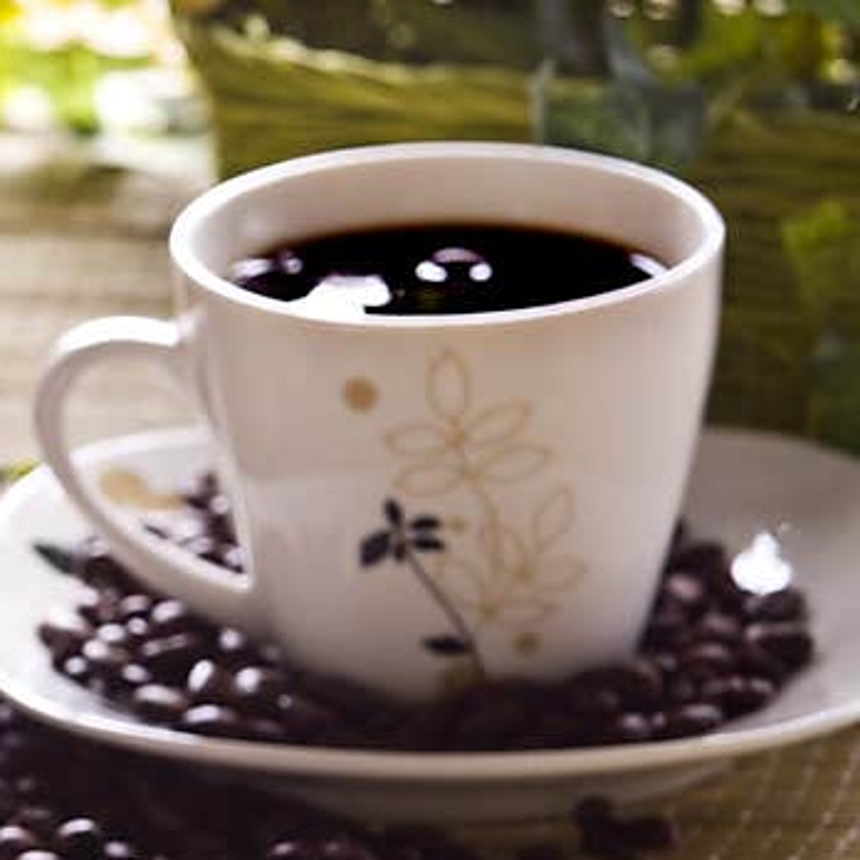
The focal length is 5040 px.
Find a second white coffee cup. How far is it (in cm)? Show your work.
Position in the image: (428, 421)
Edges: (63, 480), (705, 376)
Apparent size = sqrt((705 - 63)^2 + (480 - 376)^2) = 650 px
Actual size ≈ 10.8 cm
Distance from the camera = focal length * actual size / apparent size = 5040 * 10.8 / 650 = 83.7 cm
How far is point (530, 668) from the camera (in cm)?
84.6
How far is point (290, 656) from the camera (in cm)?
86.4
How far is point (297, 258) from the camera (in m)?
0.863
